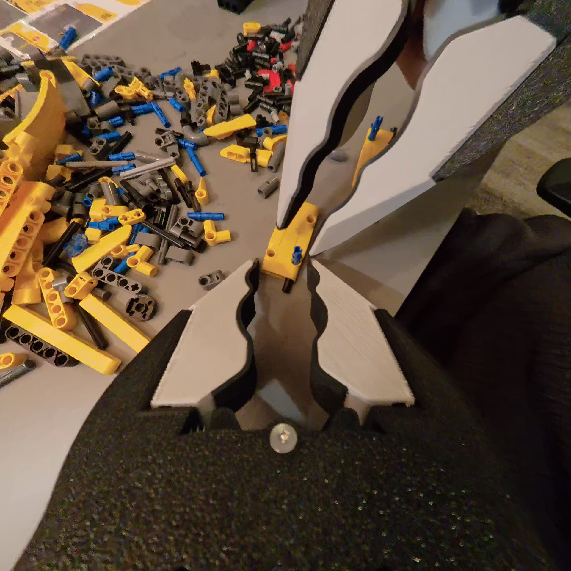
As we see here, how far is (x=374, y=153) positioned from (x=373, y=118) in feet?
0.151

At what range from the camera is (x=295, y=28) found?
0.724 feet

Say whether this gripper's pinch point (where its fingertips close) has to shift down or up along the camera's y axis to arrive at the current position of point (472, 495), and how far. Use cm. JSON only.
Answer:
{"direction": "down", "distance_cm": 5.6}

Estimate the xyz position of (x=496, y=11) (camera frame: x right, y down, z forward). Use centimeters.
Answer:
(6.7, -8.7, 7.6)

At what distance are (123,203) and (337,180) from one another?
5.90 inches

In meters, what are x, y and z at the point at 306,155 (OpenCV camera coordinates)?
(0.009, -0.058, 0.107)

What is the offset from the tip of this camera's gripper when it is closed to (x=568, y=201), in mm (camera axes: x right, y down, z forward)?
(316, -79, 114)

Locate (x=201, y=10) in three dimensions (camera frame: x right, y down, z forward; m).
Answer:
(-0.081, -0.267, 0.233)

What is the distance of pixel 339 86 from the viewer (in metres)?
0.092

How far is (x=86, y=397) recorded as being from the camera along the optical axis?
5.06 inches

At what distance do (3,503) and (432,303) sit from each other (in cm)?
30.6

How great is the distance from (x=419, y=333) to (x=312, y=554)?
0.204 meters

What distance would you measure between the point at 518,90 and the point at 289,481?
119 millimetres

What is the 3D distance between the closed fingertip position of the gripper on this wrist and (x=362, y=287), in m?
0.052

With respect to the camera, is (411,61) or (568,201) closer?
(411,61)

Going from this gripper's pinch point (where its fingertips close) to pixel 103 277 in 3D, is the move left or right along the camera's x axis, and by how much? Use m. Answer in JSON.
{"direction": "left", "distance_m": 0.108}

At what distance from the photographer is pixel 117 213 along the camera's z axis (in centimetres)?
15.3

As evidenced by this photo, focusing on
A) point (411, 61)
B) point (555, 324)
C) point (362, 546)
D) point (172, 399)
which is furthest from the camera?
point (555, 324)

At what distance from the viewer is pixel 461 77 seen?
0.246 ft

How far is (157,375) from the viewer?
0.227 feet

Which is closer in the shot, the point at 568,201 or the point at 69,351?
the point at 69,351

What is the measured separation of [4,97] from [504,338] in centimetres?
39.7

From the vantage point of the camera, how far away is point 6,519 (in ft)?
0.365

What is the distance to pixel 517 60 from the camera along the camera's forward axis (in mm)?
68

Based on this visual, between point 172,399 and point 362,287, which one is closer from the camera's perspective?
point 172,399

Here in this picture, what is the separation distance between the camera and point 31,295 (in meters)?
0.136

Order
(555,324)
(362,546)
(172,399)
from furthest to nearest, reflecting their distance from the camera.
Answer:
1. (555,324)
2. (172,399)
3. (362,546)
